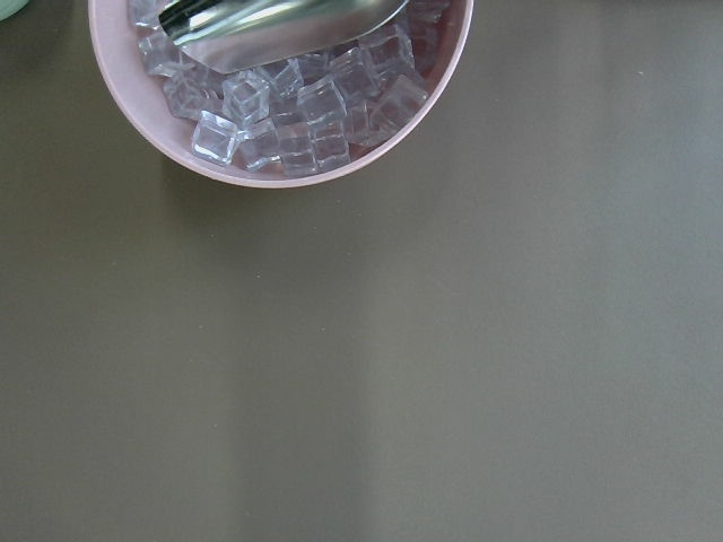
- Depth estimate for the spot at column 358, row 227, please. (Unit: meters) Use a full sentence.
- Measured from the camera, the spot at column 358, row 227 is 0.352 m away.
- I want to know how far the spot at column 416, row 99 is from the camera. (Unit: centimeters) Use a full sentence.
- The range from the camera to the spot at column 416, row 99 is 28.1 cm.
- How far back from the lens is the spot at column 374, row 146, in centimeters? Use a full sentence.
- From where the picture was taken, the spot at column 374, row 146 is about 29.4 cm away.
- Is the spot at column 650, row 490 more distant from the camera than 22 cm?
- Yep
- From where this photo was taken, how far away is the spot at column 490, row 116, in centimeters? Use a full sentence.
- Looking through the camera, the spot at column 490, row 116 is about 34.3 cm away.
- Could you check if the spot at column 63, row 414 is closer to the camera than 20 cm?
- Nope
